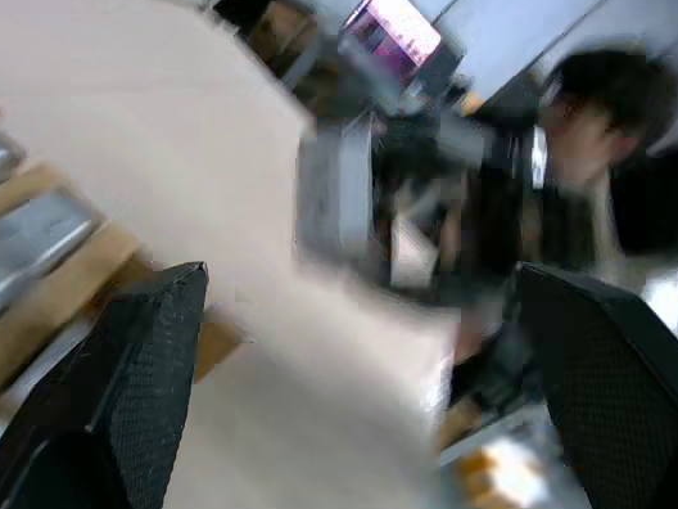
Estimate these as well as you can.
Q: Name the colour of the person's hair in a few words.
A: Black or very dark.
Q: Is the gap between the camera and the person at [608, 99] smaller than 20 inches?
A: no
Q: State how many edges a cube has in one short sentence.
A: A cube has twelve edges.
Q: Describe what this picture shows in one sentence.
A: A blurry, tilted view between two black gripper fingers shows a pale surface with cardboard-coloured items on the left, a dark-haired person on the right beside some grey and black equipment, and a lit screen at the top.
